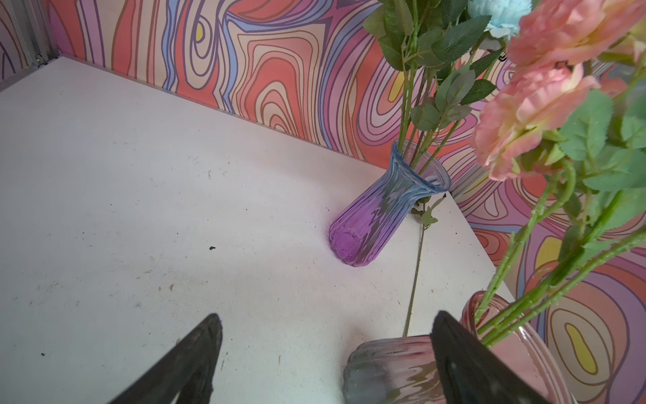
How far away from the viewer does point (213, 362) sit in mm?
89

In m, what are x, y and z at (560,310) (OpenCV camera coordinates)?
(0.602, 0.269, 0.577)

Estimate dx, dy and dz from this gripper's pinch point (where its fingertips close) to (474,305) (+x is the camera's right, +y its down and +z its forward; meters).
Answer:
(0.128, 0.035, 0.099)

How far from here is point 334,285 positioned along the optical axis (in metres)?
0.396

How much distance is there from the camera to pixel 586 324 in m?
0.533

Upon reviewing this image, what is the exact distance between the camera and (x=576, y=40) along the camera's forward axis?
12.8 centimetres

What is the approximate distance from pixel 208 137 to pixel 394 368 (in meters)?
0.500

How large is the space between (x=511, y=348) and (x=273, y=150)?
20.28 inches

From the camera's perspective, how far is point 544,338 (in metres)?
0.596

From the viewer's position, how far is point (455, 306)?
496mm

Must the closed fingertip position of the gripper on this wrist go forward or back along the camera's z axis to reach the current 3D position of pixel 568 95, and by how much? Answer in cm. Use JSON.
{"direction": "forward", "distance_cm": 3.4}

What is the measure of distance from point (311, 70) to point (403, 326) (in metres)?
0.563

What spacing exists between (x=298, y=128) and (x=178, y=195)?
379mm

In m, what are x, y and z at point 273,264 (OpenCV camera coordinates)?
(-0.085, 0.102, 0.371)

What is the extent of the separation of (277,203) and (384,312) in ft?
0.910

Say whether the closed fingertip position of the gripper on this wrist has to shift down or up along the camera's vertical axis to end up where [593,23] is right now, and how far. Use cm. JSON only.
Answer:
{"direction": "up", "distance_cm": 14.0}

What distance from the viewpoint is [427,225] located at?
0.620 meters

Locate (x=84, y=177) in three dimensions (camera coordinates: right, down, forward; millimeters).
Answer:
(-348, -28, 325)

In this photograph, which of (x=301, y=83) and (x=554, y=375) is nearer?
(x=554, y=375)

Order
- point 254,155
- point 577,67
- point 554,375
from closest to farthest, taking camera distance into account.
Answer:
point 577,67
point 554,375
point 254,155

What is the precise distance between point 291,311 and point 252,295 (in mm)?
61

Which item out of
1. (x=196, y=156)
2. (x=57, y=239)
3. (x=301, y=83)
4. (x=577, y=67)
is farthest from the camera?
(x=301, y=83)

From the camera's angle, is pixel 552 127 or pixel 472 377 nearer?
pixel 472 377

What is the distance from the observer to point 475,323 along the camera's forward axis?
0.624ft

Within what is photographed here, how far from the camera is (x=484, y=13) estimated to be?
23.7 centimetres

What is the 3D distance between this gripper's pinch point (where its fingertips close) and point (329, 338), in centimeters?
28.4

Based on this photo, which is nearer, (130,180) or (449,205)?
(130,180)
